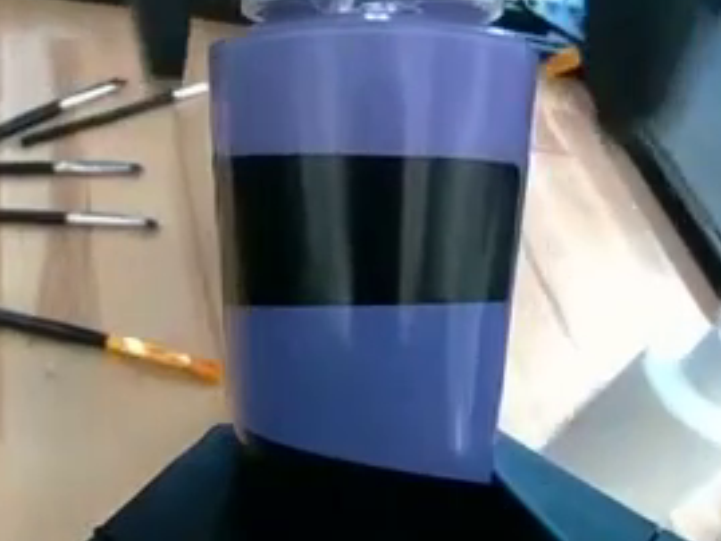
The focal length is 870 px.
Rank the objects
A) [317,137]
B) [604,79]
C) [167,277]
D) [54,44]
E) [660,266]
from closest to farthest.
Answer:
[317,137]
[604,79]
[167,277]
[54,44]
[660,266]

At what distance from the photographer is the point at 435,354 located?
8.0cm

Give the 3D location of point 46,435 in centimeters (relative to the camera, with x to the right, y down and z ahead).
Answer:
(-12.9, 6.8, 34.7)

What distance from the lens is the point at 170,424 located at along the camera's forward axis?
1.225 ft

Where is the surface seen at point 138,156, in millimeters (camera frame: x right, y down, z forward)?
(-124, -63, 482)

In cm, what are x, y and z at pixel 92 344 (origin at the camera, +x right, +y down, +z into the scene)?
(-12.1, 3.3, 38.4)

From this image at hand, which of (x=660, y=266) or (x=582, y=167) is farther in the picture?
(x=582, y=167)

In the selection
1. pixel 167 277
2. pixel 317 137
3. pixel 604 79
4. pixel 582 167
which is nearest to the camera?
pixel 317 137

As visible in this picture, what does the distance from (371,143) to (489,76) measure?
0.012 metres

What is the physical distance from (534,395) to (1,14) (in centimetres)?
38.6

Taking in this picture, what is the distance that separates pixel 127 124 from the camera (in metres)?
0.496

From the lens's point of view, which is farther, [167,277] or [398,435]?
[167,277]

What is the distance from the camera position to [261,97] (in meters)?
0.078

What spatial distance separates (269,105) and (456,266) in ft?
0.072

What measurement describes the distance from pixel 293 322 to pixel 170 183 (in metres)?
0.412

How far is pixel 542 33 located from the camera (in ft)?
2.370

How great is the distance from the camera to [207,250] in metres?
0.452

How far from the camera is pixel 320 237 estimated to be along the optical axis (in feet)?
0.255

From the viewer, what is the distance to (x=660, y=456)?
0.303 meters

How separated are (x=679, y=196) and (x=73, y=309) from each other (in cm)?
43.3

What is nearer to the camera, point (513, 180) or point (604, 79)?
point (513, 180)

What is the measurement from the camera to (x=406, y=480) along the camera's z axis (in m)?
0.082
